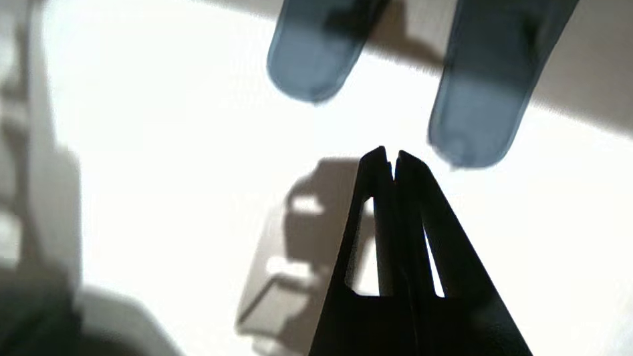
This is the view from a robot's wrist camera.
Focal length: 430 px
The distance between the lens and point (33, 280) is 51.3 centimeters.
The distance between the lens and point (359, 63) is 41.7 centimeters.
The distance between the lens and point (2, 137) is 48.1 centimeters.
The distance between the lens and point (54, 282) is 51.0 centimeters.
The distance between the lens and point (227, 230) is 47.2 centimeters.
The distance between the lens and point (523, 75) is 38.2 centimeters.
